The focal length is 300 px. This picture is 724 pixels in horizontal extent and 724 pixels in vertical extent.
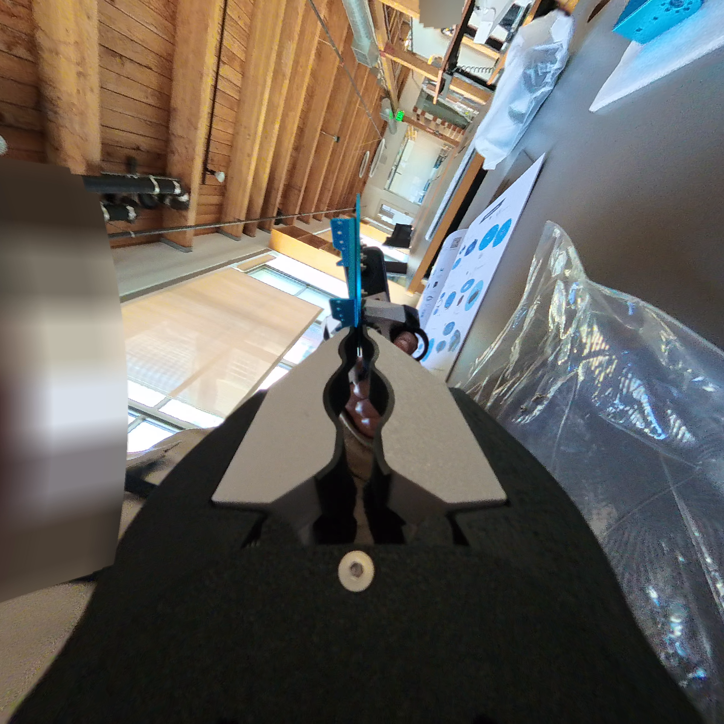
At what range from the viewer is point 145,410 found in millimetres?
1975

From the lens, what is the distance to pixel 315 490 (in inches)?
2.69

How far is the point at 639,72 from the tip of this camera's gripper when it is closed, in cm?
27.8

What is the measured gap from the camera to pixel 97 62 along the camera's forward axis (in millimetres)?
2013

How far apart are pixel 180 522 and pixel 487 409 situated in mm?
214

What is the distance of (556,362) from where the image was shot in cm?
17.6

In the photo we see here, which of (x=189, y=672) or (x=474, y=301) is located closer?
(x=189, y=672)

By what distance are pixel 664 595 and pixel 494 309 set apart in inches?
9.57

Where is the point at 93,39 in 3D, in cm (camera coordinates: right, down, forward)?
(-171.5, -206.2, 194.2)

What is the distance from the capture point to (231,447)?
0.076 meters

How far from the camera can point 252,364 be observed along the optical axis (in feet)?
8.751

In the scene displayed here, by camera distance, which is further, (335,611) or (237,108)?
(237,108)

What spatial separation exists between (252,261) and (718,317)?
16.391ft

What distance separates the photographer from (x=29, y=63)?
1.925 metres

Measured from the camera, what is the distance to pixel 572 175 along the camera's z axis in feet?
0.838

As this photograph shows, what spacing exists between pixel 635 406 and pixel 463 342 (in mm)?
222

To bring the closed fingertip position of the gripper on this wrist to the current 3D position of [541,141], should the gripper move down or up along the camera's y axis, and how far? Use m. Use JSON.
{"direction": "up", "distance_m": 0.258}

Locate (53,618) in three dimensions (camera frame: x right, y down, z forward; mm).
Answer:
(-201, 167, 198)

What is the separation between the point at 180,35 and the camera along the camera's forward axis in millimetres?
2739

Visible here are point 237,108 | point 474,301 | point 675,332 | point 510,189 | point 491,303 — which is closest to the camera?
point 675,332

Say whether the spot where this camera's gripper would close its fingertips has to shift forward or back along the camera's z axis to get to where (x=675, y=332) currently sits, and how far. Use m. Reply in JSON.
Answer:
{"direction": "back", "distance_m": 0.035}

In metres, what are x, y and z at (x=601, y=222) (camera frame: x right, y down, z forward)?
(0.151, -0.088, 0.192)

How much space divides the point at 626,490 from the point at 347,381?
11.0 cm

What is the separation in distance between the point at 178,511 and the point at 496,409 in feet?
0.674

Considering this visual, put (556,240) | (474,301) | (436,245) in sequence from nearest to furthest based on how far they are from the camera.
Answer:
(556,240) < (474,301) < (436,245)

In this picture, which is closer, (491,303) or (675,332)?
(675,332)

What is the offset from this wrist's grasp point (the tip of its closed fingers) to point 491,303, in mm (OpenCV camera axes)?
(133, -45, 158)
